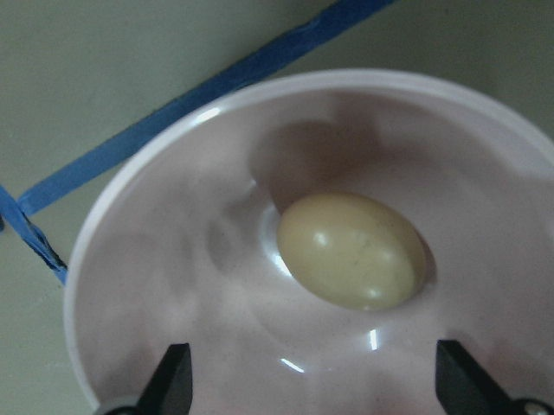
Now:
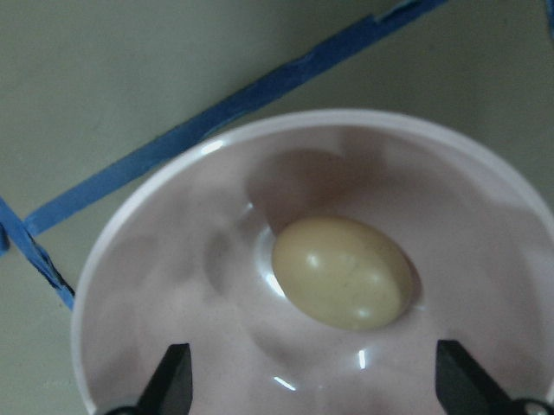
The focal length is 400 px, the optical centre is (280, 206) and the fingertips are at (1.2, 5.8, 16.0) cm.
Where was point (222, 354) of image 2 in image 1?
[227, 336]
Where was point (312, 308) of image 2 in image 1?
[320, 287]
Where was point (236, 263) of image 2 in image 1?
[240, 242]
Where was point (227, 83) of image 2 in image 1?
[227, 52]
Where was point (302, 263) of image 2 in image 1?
[309, 241]
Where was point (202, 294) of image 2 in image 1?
[204, 274]
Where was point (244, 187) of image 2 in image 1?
[246, 162]
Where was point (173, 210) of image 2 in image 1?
[173, 187]
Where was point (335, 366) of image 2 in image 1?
[344, 347]
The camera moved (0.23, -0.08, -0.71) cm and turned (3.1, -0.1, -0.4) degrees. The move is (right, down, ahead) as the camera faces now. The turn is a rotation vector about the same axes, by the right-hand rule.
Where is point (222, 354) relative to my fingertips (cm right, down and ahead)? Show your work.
Same point in image 1: (227, 336)
Lens distortion: small
Without the rotation = (227, 336) rotated by (-3.1, 0.1, 0.4) degrees = (226, 360)
Shift in y = 360 − 354 = 6 px, too small to triangulate
Depth ≈ 18.0 cm
Right of the camera = (x − centre x) × depth ÷ focal length = (222 − 280) × 18.0 ÷ 400 = -2.6 cm
Down from the camera = (y − centre y) × depth ÷ focal length = (354 − 206) × 18.0 ÷ 400 = 6.7 cm
From the fingertips = (right, down, depth) − fingertips = (-2.6, 6.7, 18.0) − (1.2, 5.8, 16.0) = (-3.8, 0.9, 2.0) cm
If I closed now, would that point be between the fingertips? no
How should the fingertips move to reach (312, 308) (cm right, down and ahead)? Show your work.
Same point in image 1: (320, 287)
Lens distortion: small
Without the rotation = (320, 287) rotated by (-3.1, 0.1, 0.4) degrees = (321, 310)
Shift in x = 321 − 312 = 9 px, too small to triangulate
Depth ≈ 16.4 cm
Right of the camera = (x − centre x) × depth ÷ focal length = (312 − 280) × 16.4 ÷ 400 = 1.3 cm
Down from the camera = (y − centre y) × depth ÷ focal length = (308 − 206) × 16.4 ÷ 400 = 4.2 cm
From the fingertips = (right, down, depth) − fingertips = (1.3, 4.2, 16.4) − (1.2, 5.8, 16.0) = (0.1, -1.6, 0.4) cm
If I closed now, would that point be between the fingertips? maybe
